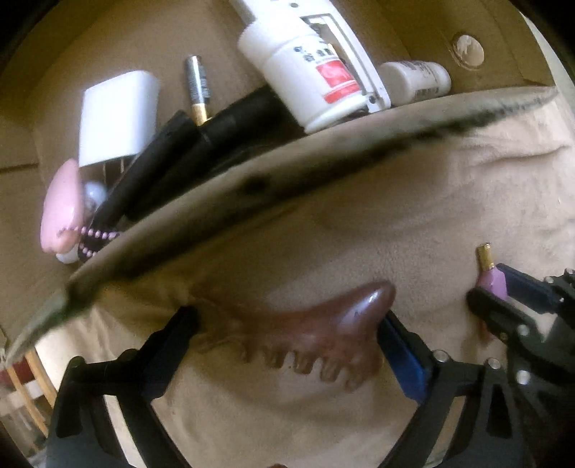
Query: Depth estimate for the battery seen at (198, 85), please. [inches] Digits only.
Result: 3.2
Query: What distance separates the white charger block seen at (115, 116) from the camera? [inches] Digits only.
Result: 2.4
Query: Which object lies further away from the lens, point (124, 218) or point (337, 394)?
Result: point (337, 394)
Query: How far apart are point (128, 219) and the battery seen at (198, 85) in real space, point to point? [inches] Digits only.
Result: 2.8
